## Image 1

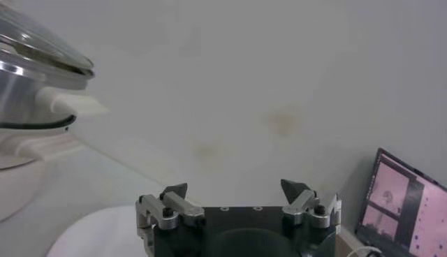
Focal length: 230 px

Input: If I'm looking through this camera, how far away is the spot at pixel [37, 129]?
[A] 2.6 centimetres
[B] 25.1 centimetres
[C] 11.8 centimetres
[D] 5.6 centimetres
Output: B
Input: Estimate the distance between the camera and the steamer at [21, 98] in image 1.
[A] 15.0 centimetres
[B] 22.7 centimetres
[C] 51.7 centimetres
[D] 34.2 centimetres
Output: B
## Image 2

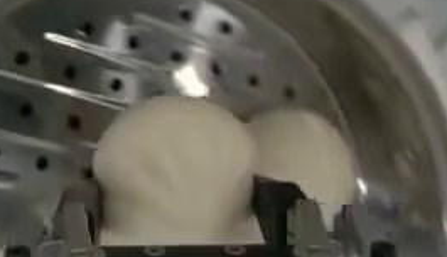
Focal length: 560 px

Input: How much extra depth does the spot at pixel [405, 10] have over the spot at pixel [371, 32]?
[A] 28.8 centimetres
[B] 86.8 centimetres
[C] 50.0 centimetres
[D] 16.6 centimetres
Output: A
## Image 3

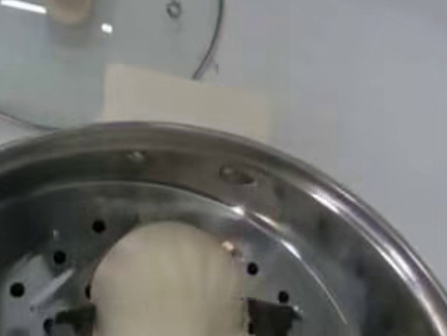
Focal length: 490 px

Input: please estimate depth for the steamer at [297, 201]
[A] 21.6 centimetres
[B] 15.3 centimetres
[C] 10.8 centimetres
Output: A
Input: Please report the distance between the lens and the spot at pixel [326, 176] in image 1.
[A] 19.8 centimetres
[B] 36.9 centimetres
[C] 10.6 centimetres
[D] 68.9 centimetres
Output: D
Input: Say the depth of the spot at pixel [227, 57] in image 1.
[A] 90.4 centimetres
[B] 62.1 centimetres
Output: B
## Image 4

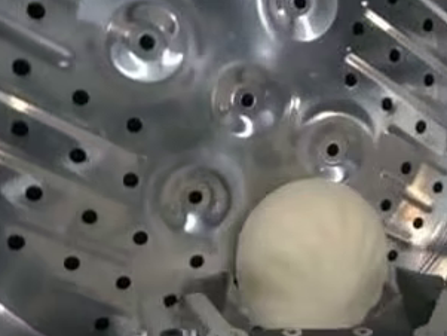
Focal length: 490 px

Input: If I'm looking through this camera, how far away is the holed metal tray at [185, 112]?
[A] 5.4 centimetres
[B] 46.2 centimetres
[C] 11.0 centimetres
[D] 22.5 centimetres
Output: D
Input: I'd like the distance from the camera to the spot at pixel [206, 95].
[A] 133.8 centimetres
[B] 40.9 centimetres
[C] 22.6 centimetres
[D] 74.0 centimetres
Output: C
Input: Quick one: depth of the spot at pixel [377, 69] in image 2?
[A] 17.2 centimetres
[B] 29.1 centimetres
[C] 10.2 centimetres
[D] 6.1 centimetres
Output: B
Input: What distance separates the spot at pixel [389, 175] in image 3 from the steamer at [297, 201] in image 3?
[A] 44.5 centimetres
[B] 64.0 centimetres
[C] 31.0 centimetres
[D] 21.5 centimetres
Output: C
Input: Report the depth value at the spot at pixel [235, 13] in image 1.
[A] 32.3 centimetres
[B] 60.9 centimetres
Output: B
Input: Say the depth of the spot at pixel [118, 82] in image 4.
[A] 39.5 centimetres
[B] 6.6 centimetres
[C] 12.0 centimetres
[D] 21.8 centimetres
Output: D
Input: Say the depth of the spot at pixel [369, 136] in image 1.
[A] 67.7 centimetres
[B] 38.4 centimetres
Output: A
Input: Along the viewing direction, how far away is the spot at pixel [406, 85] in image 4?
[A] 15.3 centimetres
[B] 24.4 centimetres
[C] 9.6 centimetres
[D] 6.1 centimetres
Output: B
